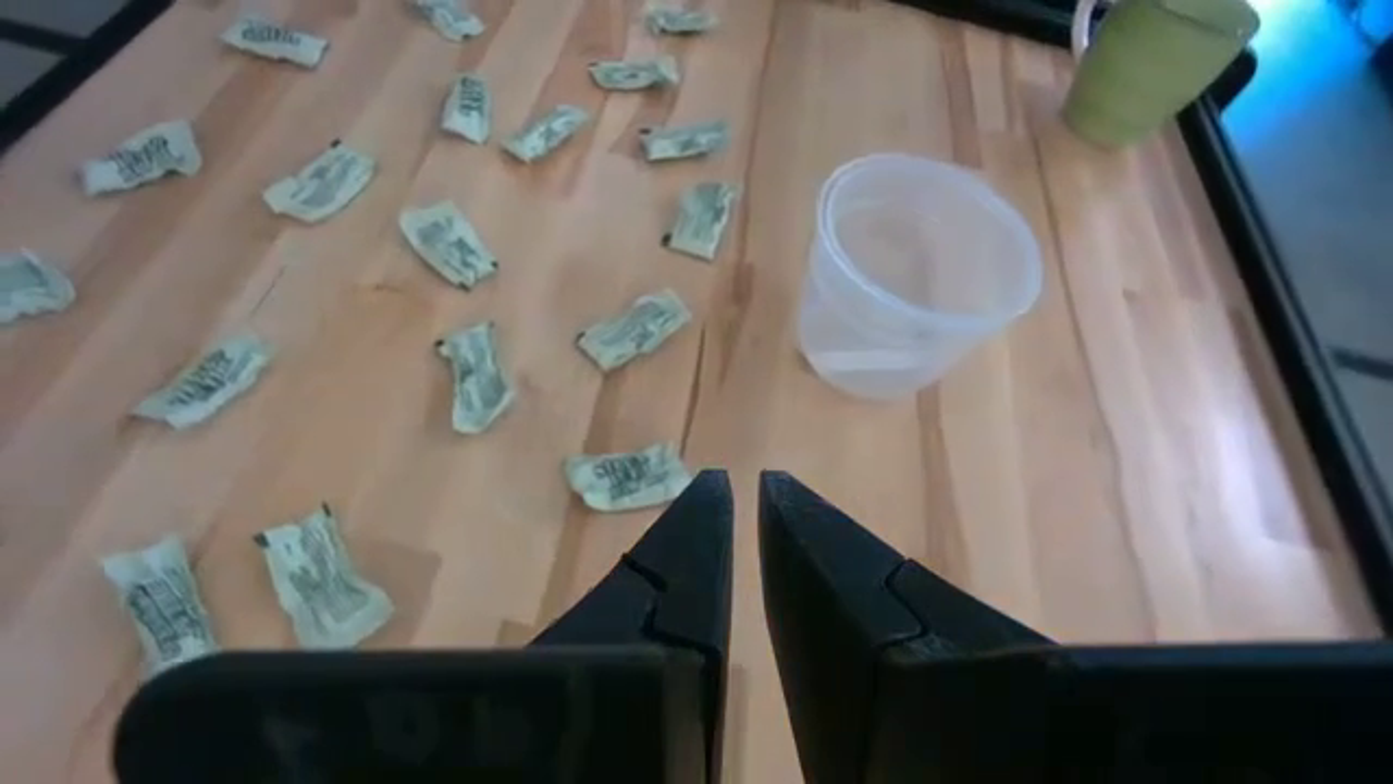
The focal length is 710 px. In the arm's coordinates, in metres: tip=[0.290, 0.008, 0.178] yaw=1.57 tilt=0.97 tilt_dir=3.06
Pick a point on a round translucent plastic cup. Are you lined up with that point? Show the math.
Round translucent plastic cup: at (921, 282)
Going straight down, the gripper lands at: (656, 726)
Gap right in the picture ≈ 0.138 m
Gap up in the picture ≈ 0.225 m
Picture right, in the arm's axes = (cos(yaw), sin(yaw)) = (cos(1.57), sin(1.57)) = (0.001, 1.000)
Picture up, in the arm's axes = (-sin(yaw), cos(yaw)) = (-1.000, 0.001)
Move = gap right × picture right + gap up × picture up = 0.138 × (0.001, 1.000) + 0.225 × (-1.000, 0.001) = (-0.225, 0.138) m
Target = tip + move = (0.290, 0.008) + (-0.225, 0.138) = (0.065, 0.146) m
Distance to move = √((-0.225)² + 0.138²) = 0.264 m
Lined up (within 0.02 m)? 0.264 ≥ 0.02, so no
